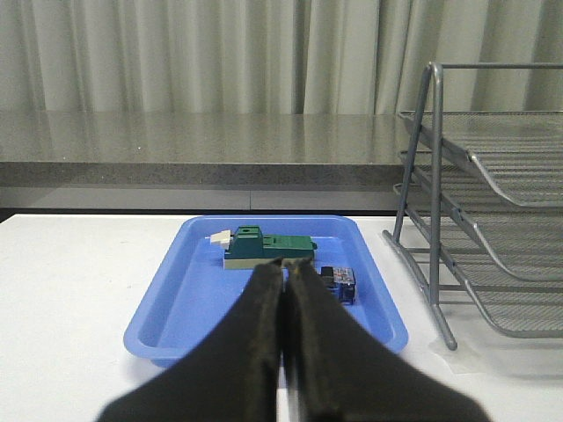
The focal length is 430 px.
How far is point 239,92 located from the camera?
4.142ft

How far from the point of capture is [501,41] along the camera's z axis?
4.107ft

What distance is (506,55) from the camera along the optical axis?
4.113 ft

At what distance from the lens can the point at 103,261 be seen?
1.945 ft

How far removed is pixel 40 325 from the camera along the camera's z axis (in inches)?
18.00

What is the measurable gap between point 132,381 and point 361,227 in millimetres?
430

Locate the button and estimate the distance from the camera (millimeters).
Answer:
(339, 285), 477 millimeters

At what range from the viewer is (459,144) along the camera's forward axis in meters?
0.419

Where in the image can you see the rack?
(479, 221)

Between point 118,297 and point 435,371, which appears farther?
point 118,297

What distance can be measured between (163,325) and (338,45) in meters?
1.004

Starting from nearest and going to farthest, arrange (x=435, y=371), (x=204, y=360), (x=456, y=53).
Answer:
(x=204, y=360) → (x=435, y=371) → (x=456, y=53)

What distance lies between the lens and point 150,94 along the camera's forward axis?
1.264 m

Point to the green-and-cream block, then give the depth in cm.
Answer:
(265, 249), 56.0 cm

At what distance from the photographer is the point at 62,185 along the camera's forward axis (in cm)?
74.6

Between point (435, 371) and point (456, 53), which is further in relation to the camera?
point (456, 53)

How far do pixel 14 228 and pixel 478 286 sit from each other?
680mm

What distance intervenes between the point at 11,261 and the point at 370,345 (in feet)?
2.113

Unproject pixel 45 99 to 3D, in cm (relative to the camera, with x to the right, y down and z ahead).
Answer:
(-69.6, -27.0, 127.9)

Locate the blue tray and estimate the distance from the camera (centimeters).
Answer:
[189, 303], 48.8 centimeters

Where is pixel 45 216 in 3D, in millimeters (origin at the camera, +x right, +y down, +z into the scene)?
(-401, 43, 737)
